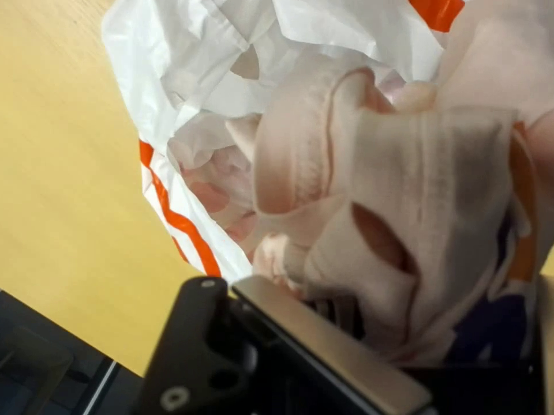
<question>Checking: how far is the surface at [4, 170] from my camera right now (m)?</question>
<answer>0.545 m</answer>
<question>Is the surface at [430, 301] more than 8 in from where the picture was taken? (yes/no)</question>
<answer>no</answer>
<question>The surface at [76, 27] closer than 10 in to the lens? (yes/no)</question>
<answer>no</answer>
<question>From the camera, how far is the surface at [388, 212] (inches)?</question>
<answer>3.9 in</answer>
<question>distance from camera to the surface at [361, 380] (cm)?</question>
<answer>7.8 cm</answer>
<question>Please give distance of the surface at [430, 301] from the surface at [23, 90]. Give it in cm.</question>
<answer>48.4 cm</answer>
